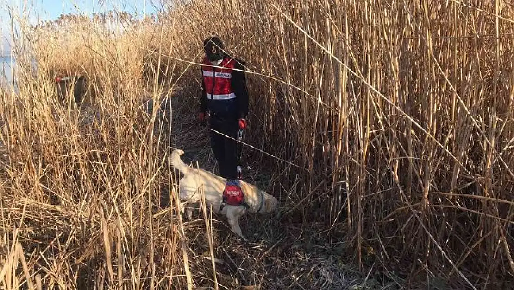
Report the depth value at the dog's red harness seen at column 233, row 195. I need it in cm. 409.9cm
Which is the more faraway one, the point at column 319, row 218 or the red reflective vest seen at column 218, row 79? the red reflective vest seen at column 218, row 79
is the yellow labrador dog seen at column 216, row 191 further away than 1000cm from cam nope
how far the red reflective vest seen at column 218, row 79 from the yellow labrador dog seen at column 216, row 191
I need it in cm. 133.0cm
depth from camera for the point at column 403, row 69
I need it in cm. 329.7cm
